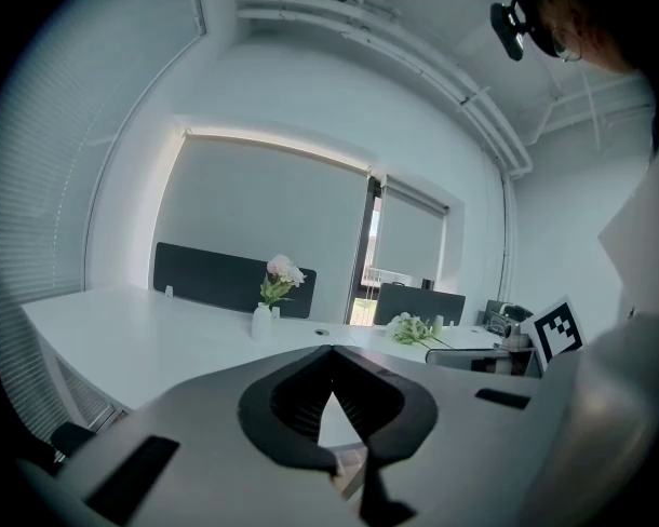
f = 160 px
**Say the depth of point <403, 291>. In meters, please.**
~0.842 m

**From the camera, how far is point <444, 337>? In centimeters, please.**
~76.1 cm

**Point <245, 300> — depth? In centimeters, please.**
~66.7 cm

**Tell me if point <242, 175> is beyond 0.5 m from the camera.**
yes

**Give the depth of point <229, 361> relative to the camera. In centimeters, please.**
~33.5 cm

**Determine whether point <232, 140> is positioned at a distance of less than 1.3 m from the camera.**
yes

